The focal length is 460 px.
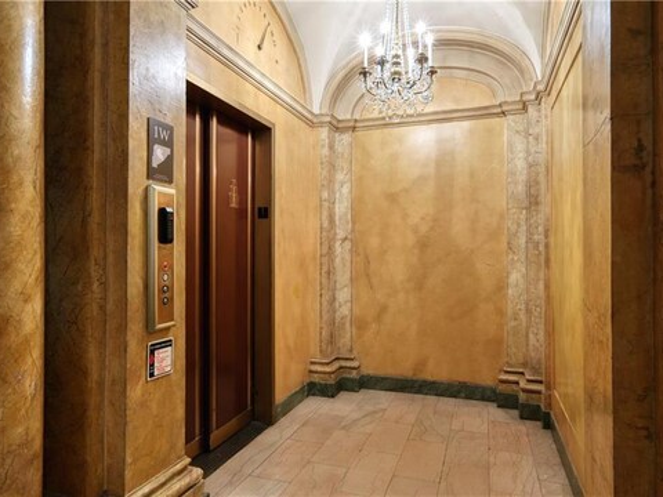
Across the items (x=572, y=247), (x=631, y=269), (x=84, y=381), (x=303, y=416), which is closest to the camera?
(x=631, y=269)

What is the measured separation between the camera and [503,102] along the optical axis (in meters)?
4.27

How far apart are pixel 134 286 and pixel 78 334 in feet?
1.06

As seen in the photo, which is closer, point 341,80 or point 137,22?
point 137,22

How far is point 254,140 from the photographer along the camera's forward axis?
12.8 ft

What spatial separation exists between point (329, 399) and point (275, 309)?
119 cm

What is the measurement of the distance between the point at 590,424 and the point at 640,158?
3.60 feet

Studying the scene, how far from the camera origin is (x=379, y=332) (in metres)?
4.79

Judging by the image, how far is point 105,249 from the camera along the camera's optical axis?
206 cm

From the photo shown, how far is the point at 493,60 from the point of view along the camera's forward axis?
4.34 metres

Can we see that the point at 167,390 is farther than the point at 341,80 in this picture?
No

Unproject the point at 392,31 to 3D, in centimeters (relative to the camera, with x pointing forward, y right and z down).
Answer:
(401, 54, -190)

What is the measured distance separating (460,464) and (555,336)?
1200 mm

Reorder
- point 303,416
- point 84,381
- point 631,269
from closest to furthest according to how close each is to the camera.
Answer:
point 631,269
point 84,381
point 303,416

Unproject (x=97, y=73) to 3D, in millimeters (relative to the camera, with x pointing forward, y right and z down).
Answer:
(2046, -1033, -771)

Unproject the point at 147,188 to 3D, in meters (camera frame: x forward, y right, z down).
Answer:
(2.14, -0.85, -0.28)

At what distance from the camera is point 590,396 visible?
190 cm

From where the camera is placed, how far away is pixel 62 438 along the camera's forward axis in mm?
2066

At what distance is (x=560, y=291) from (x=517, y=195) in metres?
1.23

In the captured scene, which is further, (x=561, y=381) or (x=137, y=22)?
(x=561, y=381)

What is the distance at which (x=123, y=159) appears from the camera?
203 centimetres

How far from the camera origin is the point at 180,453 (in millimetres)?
2353

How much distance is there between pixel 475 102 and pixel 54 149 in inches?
148
